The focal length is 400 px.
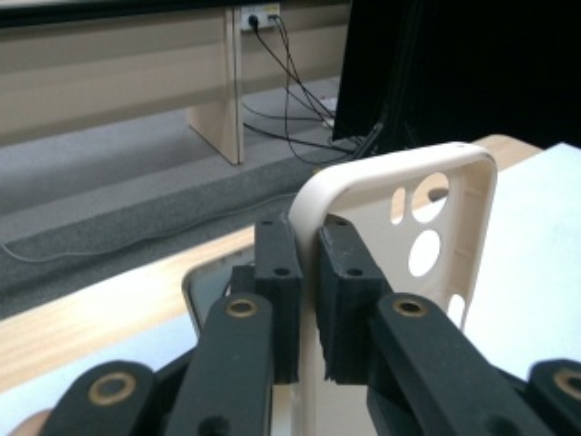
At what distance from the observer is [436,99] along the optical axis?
143.6cm

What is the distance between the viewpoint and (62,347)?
0.333 metres

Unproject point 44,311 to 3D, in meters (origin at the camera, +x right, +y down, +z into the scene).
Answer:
(-0.237, 0.090, 0.364)

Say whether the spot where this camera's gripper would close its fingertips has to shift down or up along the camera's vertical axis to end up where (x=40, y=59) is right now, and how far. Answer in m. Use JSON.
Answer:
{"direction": "up", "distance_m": 0.522}

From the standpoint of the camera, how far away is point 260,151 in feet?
6.547

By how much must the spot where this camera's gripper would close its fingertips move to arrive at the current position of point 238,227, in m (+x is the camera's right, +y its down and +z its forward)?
(-0.205, 0.031, 1.401)

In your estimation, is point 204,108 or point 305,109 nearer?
point 204,108

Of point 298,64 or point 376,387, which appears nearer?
point 376,387

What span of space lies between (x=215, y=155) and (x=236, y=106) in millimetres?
351

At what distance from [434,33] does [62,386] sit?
1.460 m

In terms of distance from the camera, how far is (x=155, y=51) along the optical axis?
4.610ft

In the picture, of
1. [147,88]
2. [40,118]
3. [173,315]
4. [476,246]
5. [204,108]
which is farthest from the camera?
[204,108]

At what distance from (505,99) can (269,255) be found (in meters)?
1.379

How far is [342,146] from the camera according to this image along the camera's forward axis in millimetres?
1864

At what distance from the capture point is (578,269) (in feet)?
1.331

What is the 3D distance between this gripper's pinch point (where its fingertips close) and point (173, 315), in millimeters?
289

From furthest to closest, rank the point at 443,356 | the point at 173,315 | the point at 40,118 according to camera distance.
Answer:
the point at 40,118 > the point at 173,315 > the point at 443,356

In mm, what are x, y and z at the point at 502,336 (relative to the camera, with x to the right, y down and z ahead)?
(175, 99, 335)

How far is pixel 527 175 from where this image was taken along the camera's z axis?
0.549m

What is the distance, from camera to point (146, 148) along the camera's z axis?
200.3cm

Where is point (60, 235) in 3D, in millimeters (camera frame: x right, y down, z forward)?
(-874, 65, 1446)

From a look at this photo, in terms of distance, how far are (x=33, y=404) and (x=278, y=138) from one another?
1.921 m

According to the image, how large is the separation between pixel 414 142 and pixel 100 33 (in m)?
1.197

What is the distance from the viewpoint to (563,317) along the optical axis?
0.356 meters

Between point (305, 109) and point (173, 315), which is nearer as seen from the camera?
point (173, 315)

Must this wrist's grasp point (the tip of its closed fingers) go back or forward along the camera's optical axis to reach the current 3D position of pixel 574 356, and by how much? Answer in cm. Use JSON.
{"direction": "forward", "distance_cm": 21.0}

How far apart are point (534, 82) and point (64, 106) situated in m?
1.502
